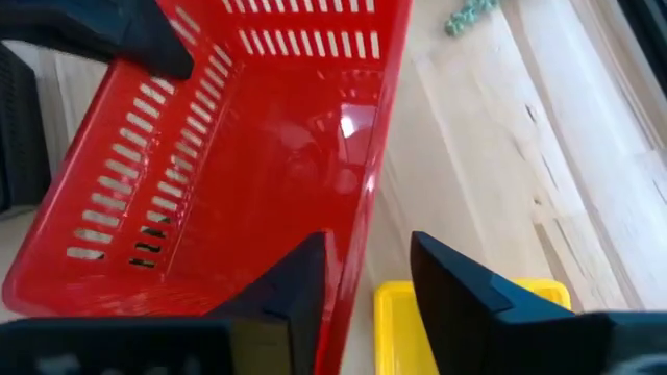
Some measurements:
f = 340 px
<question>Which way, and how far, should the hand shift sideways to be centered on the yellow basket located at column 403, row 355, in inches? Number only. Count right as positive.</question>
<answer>1.5</answer>
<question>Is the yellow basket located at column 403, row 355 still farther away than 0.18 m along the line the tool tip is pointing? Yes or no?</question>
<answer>No.</answer>
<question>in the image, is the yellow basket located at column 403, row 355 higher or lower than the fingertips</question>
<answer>Lower.</answer>
